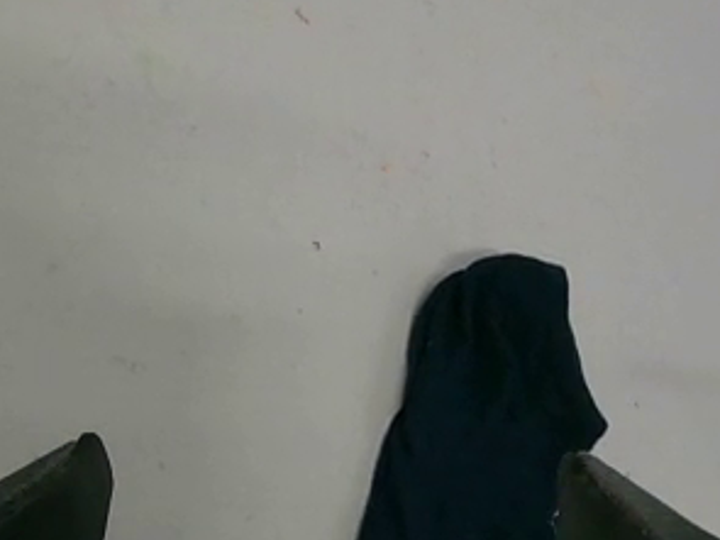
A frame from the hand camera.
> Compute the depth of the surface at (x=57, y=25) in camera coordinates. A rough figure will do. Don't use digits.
twenty-six centimetres
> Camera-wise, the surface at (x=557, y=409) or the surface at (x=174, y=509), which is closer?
the surface at (x=174, y=509)
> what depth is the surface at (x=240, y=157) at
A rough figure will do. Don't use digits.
twenty-nine centimetres
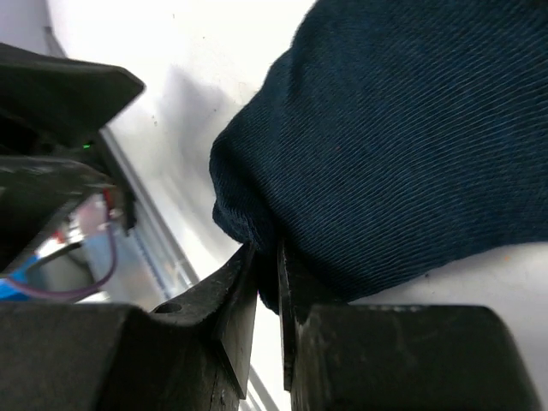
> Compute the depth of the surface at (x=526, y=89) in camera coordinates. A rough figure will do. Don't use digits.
seven centimetres
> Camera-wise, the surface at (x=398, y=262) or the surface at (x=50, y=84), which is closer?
the surface at (x=398, y=262)
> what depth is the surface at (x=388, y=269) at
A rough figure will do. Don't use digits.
ten centimetres
